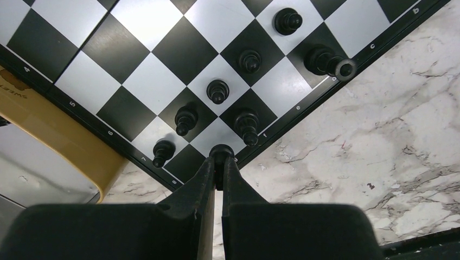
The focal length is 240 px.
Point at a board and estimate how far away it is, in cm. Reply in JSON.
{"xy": [122, 59], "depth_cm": 15.4}
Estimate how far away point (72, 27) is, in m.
0.145
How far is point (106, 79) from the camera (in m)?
0.159
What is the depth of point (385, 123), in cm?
20.2
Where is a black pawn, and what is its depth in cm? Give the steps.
Pixel: (165, 147)
Opposite edges: (152, 161), (171, 142)
Apparent size = sqrt((171 - 152)**2 + (161 - 142)**2) = 27 px
Physical size ~ 2.1 cm
Distance from the camera = focal length * physical size / apparent size = 240 * 2.1 / 27 = 18.7 cm
